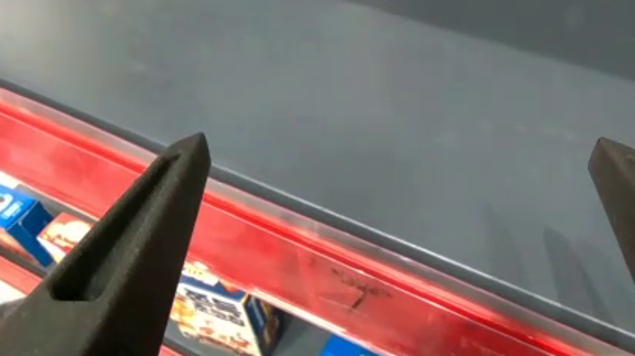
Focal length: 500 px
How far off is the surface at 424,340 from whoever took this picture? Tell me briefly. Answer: Maybe 185 millimetres.
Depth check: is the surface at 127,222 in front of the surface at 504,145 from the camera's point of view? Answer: Yes.
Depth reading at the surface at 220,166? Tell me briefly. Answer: It's 207 millimetres away.
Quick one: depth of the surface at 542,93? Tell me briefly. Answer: That's 217 millimetres.
